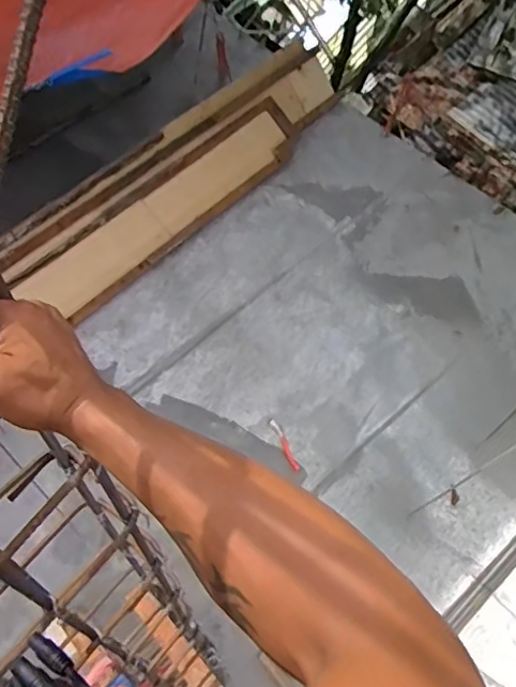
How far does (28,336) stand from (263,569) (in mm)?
193

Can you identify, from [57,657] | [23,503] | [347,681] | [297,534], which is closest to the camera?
[347,681]

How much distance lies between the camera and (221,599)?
0.314 meters

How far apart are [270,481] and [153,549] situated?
24.88 inches

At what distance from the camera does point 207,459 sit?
0.335 meters

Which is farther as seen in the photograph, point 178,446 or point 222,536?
point 178,446

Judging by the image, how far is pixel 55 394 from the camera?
0.363 metres

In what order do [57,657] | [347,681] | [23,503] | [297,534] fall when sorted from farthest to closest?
[23,503] → [57,657] → [297,534] → [347,681]

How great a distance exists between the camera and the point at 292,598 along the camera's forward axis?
11.12 inches

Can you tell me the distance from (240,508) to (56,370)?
14.5 cm

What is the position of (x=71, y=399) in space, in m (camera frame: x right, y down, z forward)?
(-0.115, 0.035, 0.366)

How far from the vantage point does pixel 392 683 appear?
220 mm

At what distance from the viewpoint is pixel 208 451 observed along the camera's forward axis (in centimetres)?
33.9

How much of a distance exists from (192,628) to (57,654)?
3.677 feet

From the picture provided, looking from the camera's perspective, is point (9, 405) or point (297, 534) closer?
point (297, 534)

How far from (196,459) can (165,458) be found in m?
0.019

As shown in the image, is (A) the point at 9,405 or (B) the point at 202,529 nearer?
(B) the point at 202,529

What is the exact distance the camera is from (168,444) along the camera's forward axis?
0.346 meters

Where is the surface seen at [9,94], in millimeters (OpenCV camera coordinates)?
(-130, -130, 309)

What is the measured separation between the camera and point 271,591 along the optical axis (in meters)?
0.289

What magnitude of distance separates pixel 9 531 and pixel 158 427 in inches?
76.28

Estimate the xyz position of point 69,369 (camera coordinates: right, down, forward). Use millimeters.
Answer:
(-119, 17, 374)

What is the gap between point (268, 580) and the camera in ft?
0.955
